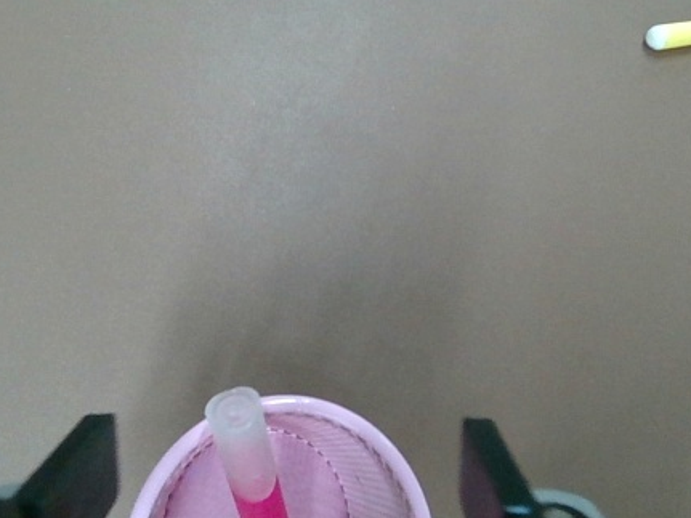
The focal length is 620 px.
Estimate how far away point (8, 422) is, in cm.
26.0
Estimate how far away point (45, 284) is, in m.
0.282
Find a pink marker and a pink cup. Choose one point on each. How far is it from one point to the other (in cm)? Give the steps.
Pink marker: pixel (236, 417), depth ≈ 17.3 cm
Pink cup: pixel (353, 496), depth ≈ 25.3 cm
Difference in the image plane ≈ 6.8 cm
Depth difference = 25.3 − 17.3 = 8.0 cm
Total distance = √(difference in the image plane² + depth difference²) = √(6.8² + 8.0²) = 10.5 cm
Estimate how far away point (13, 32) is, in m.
0.323
